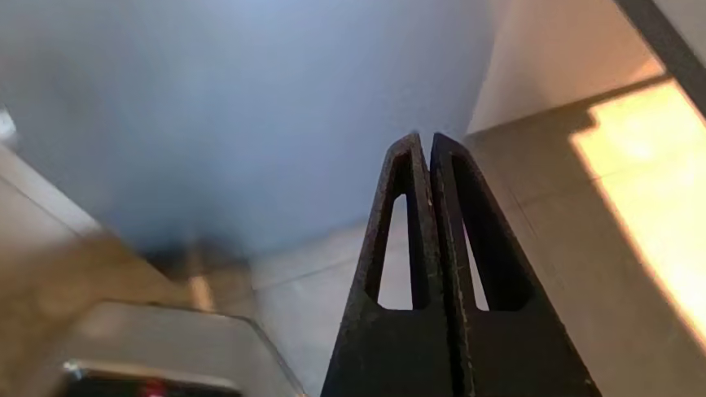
The point at column 565, row 195 and the point at column 624, row 355: which of them is farther from the lens? the point at column 565, row 195
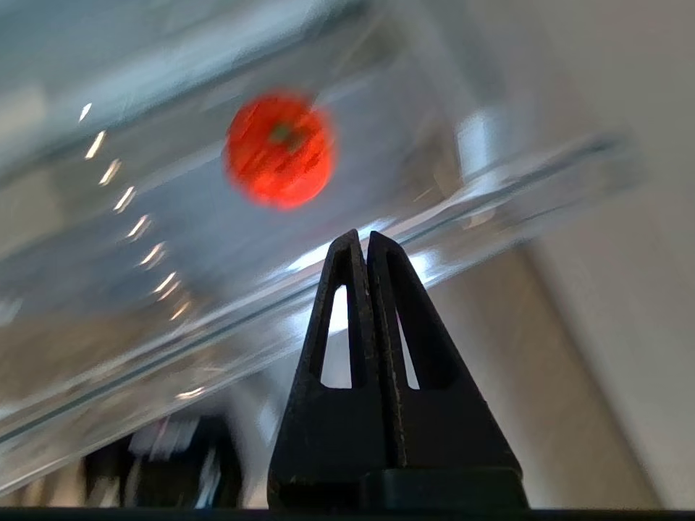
The point at column 274, row 164 and the point at column 46, row 163: which of them is farther from the lens? the point at column 46, row 163
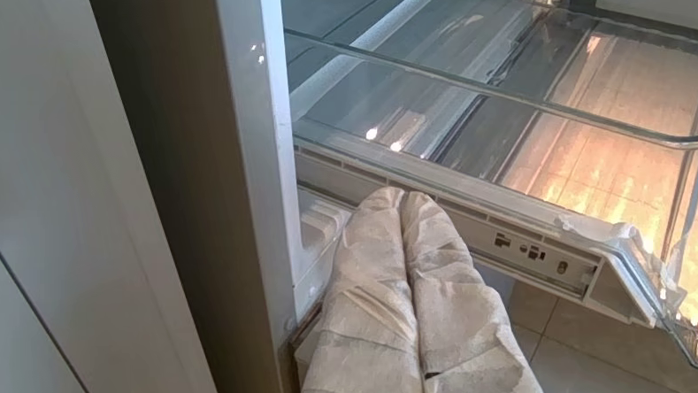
The point at column 25, row 71 and the point at column 221, row 182: which of them is farther from the lens? the point at column 221, row 182
